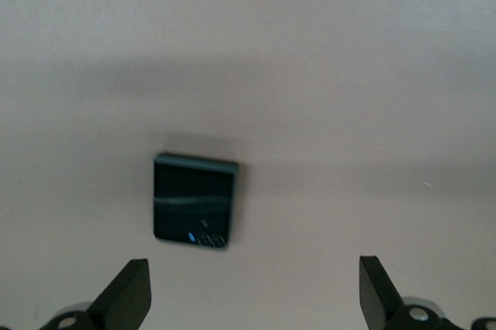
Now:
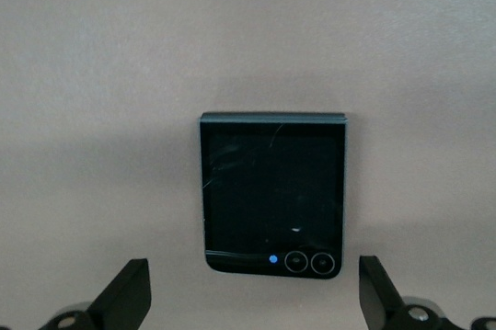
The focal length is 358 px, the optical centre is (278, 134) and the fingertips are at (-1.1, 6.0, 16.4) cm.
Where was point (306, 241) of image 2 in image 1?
[209, 228]
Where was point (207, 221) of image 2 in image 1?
[155, 216]
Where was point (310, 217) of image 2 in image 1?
[212, 216]
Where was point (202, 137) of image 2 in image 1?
[155, 170]
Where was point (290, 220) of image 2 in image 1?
[201, 217]
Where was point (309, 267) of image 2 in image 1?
[209, 241]
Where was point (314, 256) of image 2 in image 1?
[212, 236]
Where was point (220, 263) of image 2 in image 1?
[162, 237]
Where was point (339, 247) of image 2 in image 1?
[226, 232]
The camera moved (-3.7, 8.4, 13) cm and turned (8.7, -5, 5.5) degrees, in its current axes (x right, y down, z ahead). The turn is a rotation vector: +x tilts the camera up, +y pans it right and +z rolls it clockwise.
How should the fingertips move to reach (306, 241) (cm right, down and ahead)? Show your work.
Same point in image 1: (209, 228)
Lens distortion: small
Corrected for the turn = (209, 228) rotated by (-8.7, 5, -5.5) degrees = (250, 292)
Shift in x = 250 - 306 = -56 px
Pixels from centre = 250 - 278 = -28 px
Depth = (focal length * move right - pixels from centre * move ahead) / shift = (358 * (-3.7) - (-28) * 13) / (-56) = (-1324.6 - (-364)) / (-56) = -960.6 / (-56) = 17.2 cm
Right of the camera = (x - centre x) * depth / focal length = (306 - 278) * 17.2 / 358 = 1.3 cm
Down from the camera = (y - centre y) * depth / focal length = (241 - 134) * 17.2 / 358 = 5.1 cm
Offset = (right, down, depth) - fingertips = (1.3, 5.1, 17.2) - (-1.1, 6.0, 16.4) = (2.4, -0.9, 0.8) cm
Between the fingers? maybe
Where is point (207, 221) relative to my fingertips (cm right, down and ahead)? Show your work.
Same point in image 1: (155, 216)
Lens distortion: small
Corrected for the turn = (155, 216) rotated by (-8.7, 5, -5.5) degrees = (195, 283)
Shift in y = 283 - 221 = 62 px
Pixels from centre = 283 - 134 = 149 px
Depth = (focal length * move down - pixels from centre * move ahead) / shift = (358 * 8.4 - 149 * 13) / 62 = (3007.2 - 1937) / 62 = 1070.2 / 62 = 17.3 cm
Right of the camera = (x - centre x) * depth / focal length = (207 - 278) * 17.3 / 358 = -3.4 cm
Down from the camera = (y - centre y) * depth / focal length = (221 - 134) * 17.3 / 358 = 4.2 cm
Offset = (right, down, depth) - fingertips = (-3.4, 4.2, 17.3) - (-1.1, 6.0, 16.4) = (-2.3, -1.8, 0.9) cm
Between the fingers? maybe
